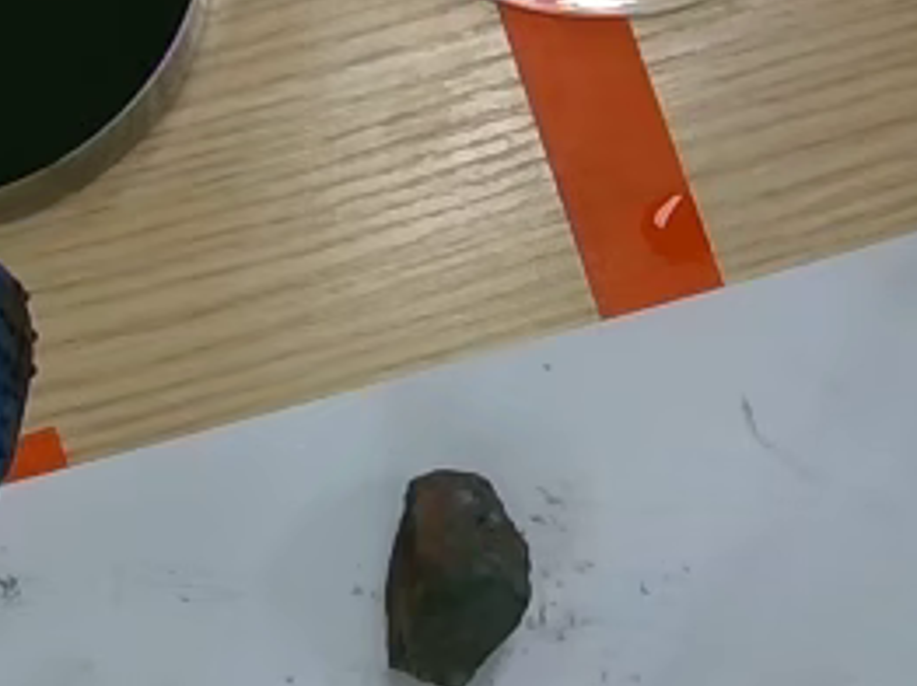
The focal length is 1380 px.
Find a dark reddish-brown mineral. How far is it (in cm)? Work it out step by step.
Location: (460, 579)
Opposite edges: (390, 579), (530, 579)
Apparent size = 530 - 390 = 140 px
Real size: about 1.9 cm
Distance = focal length * real size / apparent size = 1380 * 1.9 / 140 = 18.7 cm
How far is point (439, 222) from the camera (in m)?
0.21
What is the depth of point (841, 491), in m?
0.20
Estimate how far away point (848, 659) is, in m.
0.20
